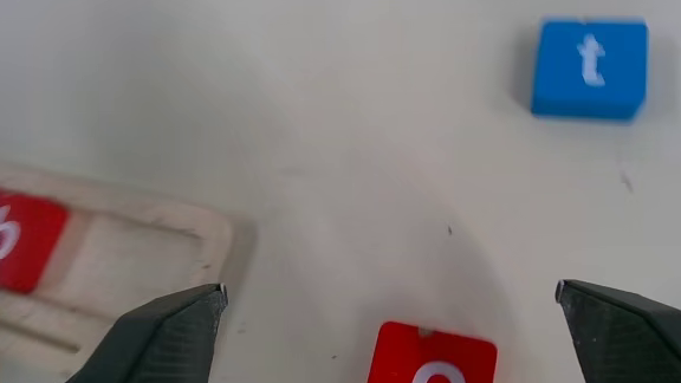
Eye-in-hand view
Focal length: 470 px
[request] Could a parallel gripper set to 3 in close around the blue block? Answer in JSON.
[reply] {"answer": true}
